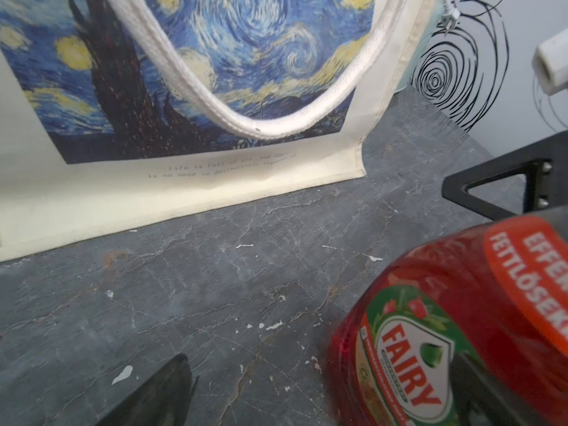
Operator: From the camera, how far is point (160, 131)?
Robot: around 19.3 centimeters
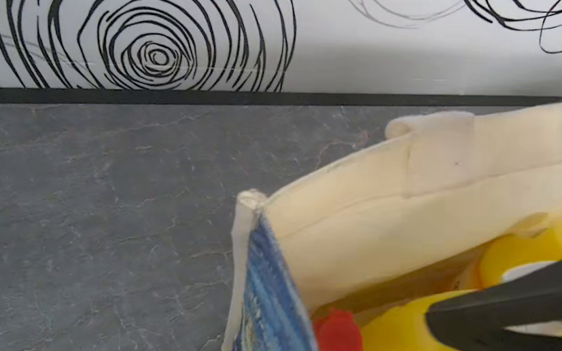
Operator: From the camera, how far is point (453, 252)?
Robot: around 25.4 centimeters
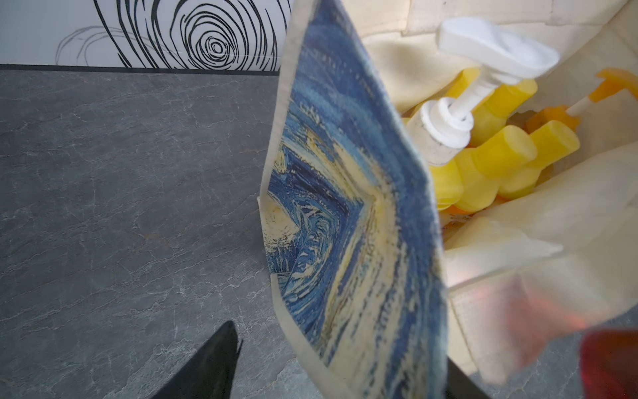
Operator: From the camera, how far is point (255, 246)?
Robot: around 31.6 centimeters
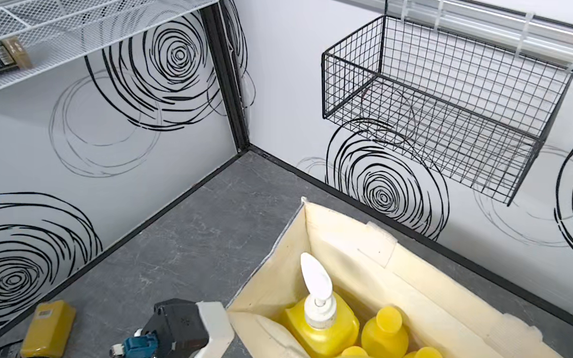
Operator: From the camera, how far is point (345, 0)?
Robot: around 58.6 centimeters
